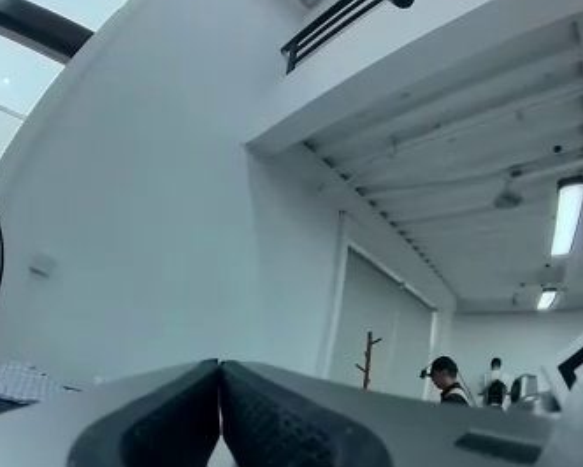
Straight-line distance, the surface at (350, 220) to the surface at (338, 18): 1.84 meters.
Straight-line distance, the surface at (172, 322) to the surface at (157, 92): 1.40 meters.
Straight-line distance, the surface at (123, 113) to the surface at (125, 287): 0.98 meters.
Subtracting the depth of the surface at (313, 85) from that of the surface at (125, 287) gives -0.29 meters.
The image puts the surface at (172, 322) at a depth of 1.30 meters.
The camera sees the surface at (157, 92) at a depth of 1.36 meters.
